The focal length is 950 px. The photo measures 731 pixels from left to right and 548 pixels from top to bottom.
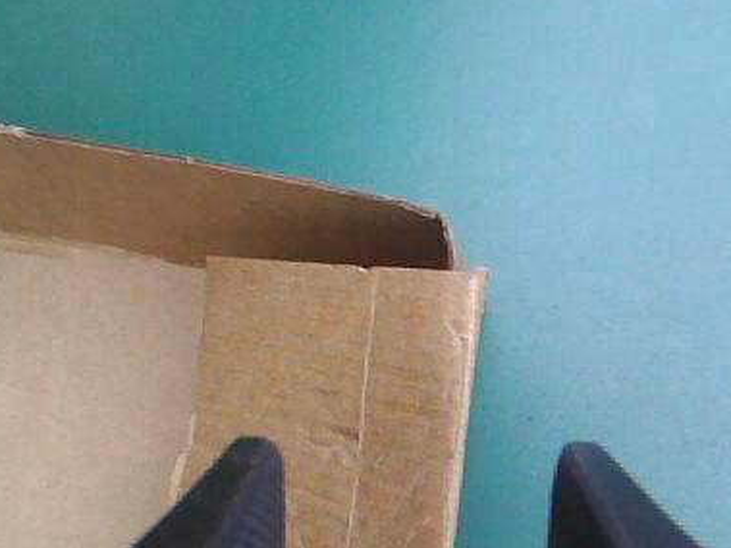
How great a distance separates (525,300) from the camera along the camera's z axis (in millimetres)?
332

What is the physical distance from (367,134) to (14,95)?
13.6 centimetres

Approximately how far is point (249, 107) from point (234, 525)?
0.28 m

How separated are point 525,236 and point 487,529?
0.10m

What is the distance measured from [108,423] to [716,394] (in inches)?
8.28

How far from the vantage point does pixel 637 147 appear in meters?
0.33

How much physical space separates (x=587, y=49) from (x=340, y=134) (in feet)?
0.31

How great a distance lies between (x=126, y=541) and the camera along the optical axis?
336 mm

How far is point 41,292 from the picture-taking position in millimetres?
352

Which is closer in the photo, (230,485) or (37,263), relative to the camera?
(230,485)

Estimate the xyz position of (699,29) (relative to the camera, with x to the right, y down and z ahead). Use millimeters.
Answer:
(119, -87, 335)

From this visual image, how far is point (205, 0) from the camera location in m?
0.36

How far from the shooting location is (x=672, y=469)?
0.32 meters

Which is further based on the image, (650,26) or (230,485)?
(650,26)

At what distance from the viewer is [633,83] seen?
336mm

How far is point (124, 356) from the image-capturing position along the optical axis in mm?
345

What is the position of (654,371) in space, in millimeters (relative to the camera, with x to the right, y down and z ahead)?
(99, 33, 323)

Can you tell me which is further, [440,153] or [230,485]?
[440,153]

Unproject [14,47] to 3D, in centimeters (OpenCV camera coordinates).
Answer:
(-13.4, -8.7, 37.0)

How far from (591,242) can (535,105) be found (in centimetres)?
5.4

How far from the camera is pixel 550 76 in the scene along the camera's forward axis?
341 mm
